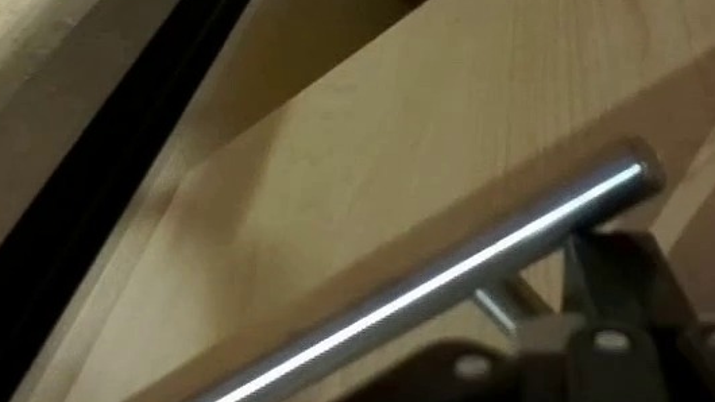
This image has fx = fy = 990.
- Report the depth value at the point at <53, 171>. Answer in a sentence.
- The camera is 0.507m from the point at <53, 171>.
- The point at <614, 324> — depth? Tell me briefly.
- 0.130m, roughly.
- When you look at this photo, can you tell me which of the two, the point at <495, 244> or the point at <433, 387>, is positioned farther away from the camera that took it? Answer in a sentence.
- The more distant is the point at <495, 244>.
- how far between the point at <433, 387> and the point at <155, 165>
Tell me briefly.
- Just about 0.392m.
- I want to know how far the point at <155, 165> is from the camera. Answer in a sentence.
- The camera is 0.491m from the point at <155, 165>.
